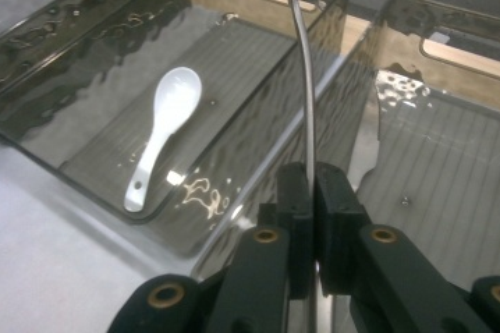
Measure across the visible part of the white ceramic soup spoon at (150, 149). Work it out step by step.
Actual size ≈ 12.9 cm
Edge pixels: (124, 202), (190, 69)
Size in the image = √((190 - 124)² + (202 - 69)²) = 148 px
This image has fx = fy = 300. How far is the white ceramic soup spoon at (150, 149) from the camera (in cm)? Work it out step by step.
Distance from the camera = focal length × actual size / size in the image = 300 × 12.9 / 148 = 26.1 cm
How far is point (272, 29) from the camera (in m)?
0.34
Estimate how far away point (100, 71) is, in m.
0.25
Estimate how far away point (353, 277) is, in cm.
7.7
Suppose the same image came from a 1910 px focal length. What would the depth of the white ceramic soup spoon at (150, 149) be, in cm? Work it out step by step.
Distance from the camera = focal length × actual size / size in the image = 1910 × 12.9 / 148 = 166.5 cm
